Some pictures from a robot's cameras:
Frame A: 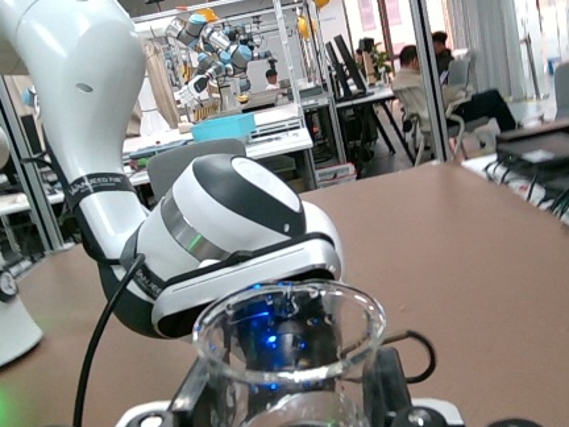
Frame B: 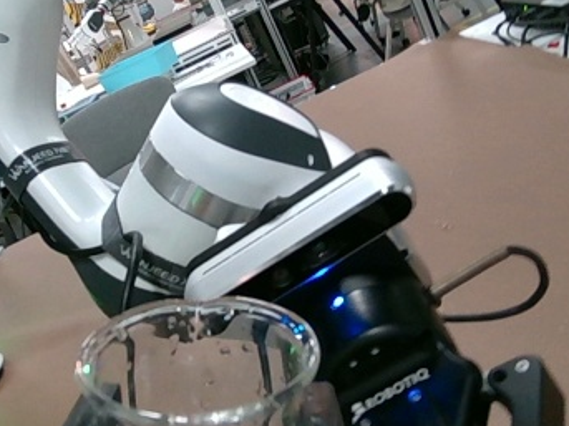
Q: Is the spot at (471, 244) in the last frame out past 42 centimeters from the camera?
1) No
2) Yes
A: 2) Yes
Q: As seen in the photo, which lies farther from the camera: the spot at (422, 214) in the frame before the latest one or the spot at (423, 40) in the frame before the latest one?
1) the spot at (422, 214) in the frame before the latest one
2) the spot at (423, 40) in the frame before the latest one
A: 2) the spot at (423, 40) in the frame before the latest one
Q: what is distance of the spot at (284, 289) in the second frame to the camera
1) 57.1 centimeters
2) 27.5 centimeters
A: 2) 27.5 centimeters
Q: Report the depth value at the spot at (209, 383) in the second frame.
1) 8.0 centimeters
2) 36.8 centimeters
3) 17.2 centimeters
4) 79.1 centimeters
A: 3) 17.2 centimeters
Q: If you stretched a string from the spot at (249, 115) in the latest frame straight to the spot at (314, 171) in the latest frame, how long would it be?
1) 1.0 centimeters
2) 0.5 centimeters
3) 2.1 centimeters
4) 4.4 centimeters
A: 4) 4.4 centimeters
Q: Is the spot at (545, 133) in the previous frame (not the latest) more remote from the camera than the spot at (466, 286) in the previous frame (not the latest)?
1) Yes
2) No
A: 1) Yes
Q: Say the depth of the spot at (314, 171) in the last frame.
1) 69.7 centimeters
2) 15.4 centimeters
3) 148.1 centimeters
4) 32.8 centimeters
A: 4) 32.8 centimeters
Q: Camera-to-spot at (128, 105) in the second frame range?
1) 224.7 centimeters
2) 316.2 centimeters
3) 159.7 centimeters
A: 1) 224.7 centimeters
